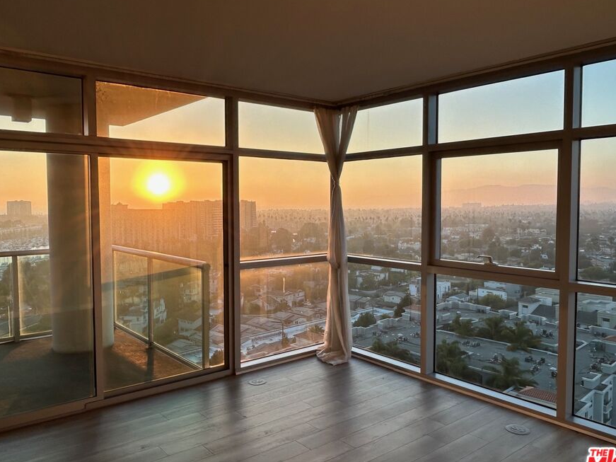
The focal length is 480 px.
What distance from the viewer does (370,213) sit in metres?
5.03

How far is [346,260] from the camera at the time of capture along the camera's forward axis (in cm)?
507

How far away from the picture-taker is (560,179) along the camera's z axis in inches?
139

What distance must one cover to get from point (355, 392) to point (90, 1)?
3432 mm

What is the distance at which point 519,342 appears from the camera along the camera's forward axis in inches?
151

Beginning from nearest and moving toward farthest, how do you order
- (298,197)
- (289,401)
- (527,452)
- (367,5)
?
(367,5) < (527,452) < (289,401) < (298,197)

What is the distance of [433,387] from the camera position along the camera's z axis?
13.9ft

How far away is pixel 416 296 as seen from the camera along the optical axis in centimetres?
459

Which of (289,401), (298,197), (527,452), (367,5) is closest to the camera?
(367,5)

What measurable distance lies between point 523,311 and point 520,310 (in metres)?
0.03

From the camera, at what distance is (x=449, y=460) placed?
3.02 m

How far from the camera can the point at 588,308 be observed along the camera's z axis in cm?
345

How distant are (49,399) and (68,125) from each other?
2.09 m

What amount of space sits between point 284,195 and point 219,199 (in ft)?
2.45

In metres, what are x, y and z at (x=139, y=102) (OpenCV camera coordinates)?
(-1.40, -1.06, 3.98)

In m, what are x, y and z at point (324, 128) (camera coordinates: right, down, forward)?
(0.18, -1.07, 5.04)

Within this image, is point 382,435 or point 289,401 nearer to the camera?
point 382,435

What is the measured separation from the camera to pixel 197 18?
2.72 m

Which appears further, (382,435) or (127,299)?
(127,299)

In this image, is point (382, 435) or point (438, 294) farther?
point (438, 294)

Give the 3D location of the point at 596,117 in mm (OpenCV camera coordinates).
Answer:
(1996, -787, 3356)

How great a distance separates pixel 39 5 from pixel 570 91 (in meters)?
3.38

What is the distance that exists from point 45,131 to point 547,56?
3.65 metres
